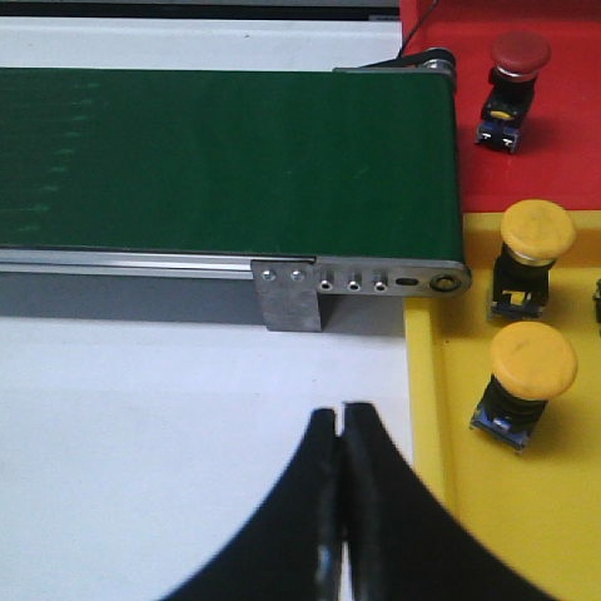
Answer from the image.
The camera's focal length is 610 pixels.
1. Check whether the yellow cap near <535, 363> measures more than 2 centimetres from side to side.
yes
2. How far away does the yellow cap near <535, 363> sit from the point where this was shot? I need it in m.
0.271
